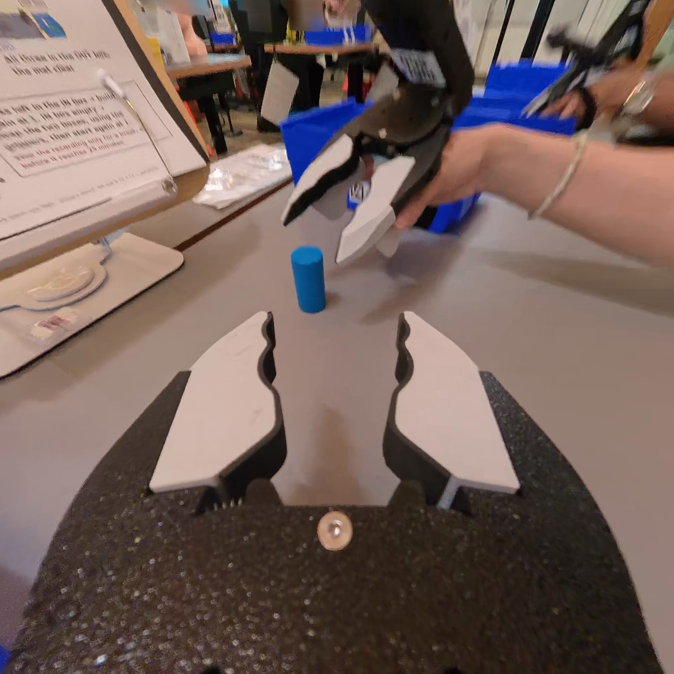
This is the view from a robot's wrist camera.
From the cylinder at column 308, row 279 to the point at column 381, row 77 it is 4315 millimeters.
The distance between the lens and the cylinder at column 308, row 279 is 266 millimeters.
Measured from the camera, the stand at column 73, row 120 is 224 millimeters away.
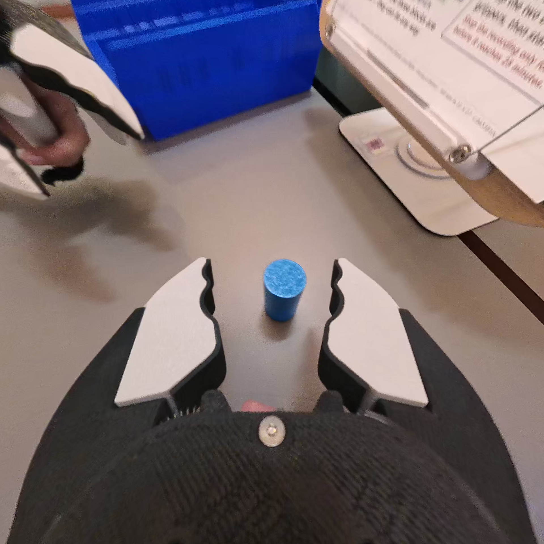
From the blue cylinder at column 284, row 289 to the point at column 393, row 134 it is 308 millimeters.
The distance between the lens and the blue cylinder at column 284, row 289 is 154 millimeters.
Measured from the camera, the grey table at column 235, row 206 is 265 millimeters away.
